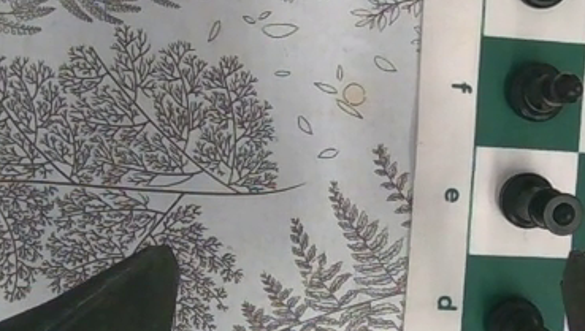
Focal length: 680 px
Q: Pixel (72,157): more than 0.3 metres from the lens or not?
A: No.
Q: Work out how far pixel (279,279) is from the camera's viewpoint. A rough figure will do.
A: 0.23 metres.
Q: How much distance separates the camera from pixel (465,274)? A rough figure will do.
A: 0.23 metres.
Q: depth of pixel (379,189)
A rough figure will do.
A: 0.23 metres.
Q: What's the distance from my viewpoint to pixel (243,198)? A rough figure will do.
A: 0.23 metres.
